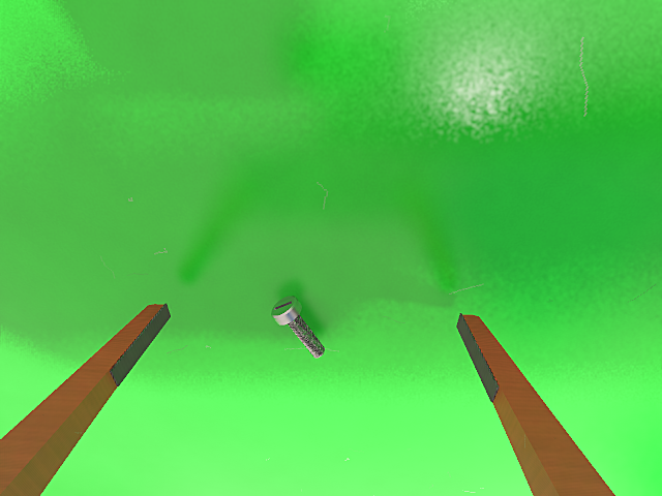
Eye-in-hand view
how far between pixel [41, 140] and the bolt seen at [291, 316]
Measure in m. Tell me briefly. About 0.096 metres.
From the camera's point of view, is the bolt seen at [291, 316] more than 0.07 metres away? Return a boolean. True
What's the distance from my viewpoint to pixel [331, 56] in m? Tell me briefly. I'd say 0.080 metres.
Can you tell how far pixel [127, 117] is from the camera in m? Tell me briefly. It's about 0.089 metres away.
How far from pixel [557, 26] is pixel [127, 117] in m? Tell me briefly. About 0.117 metres.
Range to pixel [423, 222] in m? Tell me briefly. Looks like 0.102 metres.
